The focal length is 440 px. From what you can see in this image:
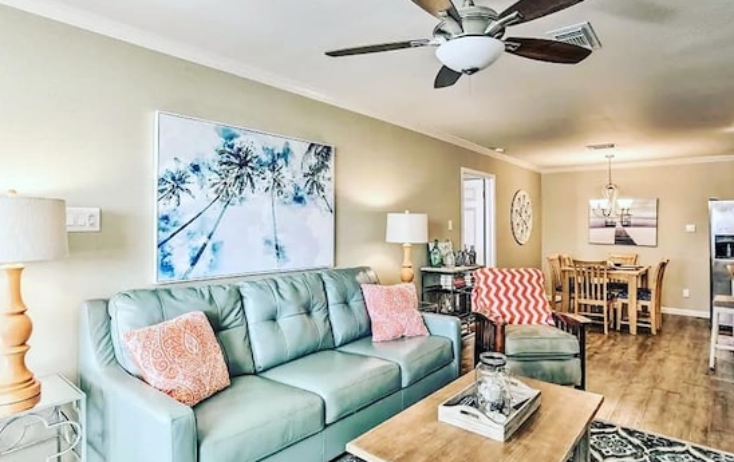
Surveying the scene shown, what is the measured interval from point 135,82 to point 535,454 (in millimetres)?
2752

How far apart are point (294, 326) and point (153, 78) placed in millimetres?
1717

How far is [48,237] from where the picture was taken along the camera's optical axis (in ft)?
6.23

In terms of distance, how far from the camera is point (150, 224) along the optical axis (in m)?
2.67

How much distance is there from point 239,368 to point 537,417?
1.60 metres

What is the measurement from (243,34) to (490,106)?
225 centimetres

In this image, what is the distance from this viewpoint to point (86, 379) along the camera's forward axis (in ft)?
7.52

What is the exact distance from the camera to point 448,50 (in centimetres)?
178

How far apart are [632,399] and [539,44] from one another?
109 inches

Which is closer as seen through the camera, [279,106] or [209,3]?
[209,3]

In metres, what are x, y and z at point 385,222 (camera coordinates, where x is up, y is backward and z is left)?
(0.08, -4.33, -0.18)

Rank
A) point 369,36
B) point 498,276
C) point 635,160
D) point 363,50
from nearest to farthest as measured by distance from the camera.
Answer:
point 363,50 < point 369,36 < point 498,276 < point 635,160

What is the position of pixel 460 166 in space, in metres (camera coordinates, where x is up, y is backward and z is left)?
(0.81, -5.50, -1.18)

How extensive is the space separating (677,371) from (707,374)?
0.23m

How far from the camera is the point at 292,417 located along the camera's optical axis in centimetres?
212

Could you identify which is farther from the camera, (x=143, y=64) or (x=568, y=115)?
(x=568, y=115)

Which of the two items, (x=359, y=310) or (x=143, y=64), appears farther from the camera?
(x=359, y=310)

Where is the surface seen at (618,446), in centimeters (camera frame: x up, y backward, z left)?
(-126, -255, -147)

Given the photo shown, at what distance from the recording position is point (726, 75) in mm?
2976

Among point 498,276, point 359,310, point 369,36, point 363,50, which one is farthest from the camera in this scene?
point 498,276

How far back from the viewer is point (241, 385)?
7.77 ft

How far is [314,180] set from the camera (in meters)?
3.56

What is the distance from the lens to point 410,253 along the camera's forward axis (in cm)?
454
